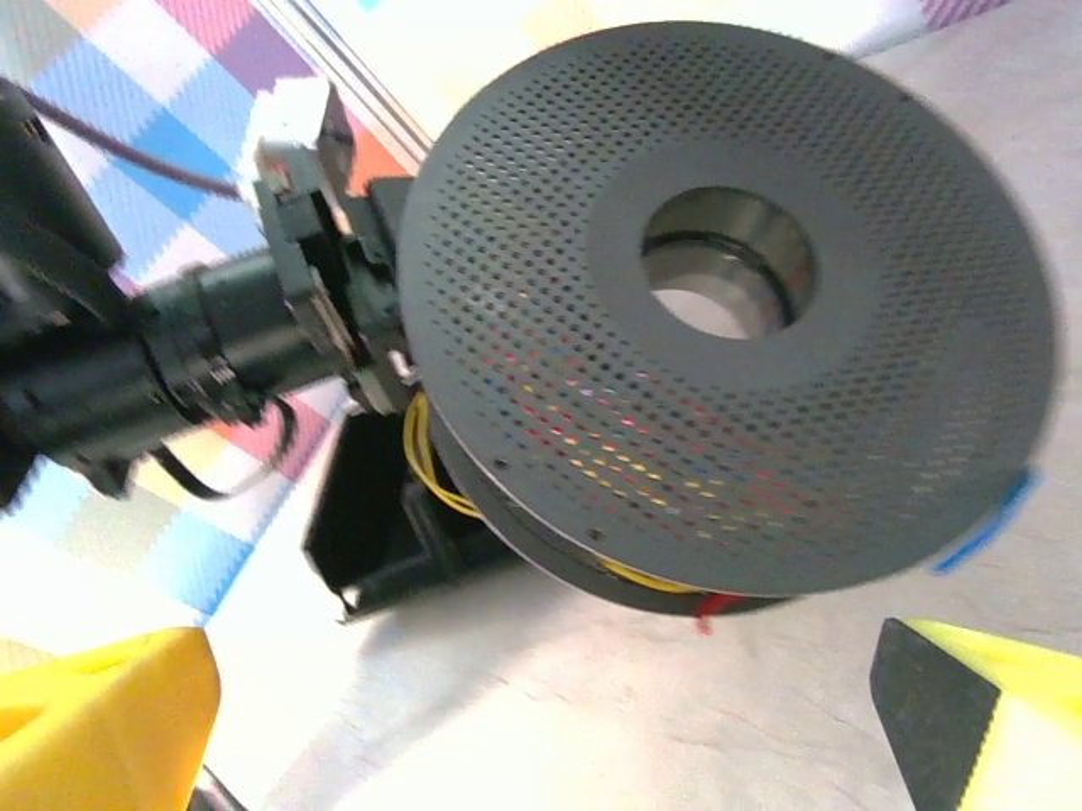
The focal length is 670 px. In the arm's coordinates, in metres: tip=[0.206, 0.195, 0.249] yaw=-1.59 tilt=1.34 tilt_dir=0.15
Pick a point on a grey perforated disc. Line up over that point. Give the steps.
Grey perforated disc: pixel (802, 457)
Where the gripper would land: below the picture
Offset right in the picture: about 0.033 m
Offset up in the picture: about 0.074 m
Picture right, in the arm's axes = (cos(yaw), sin(yaw)) = (cos(-1.59), sin(-1.59)) = (-0.019, -1.000)
Picture up, in the arm's axes = (-sin(yaw), cos(yaw)) = (1.000, -0.019)
Move = offset right * picture right + offset up * picture up = 0.033 * (-0.019, -1.000) + 0.074 * (1.000, -0.019) = (0.073, -0.034) m
Target = tip + move = (0.206, 0.195) + (0.073, -0.034) = (0.279, 0.161) m
Length of the move = sqrt(0.073^2 + (-0.034)^2) = 0.081 m
Already lined up (within 0.02 m)? 0.081 >= 0.02, so no
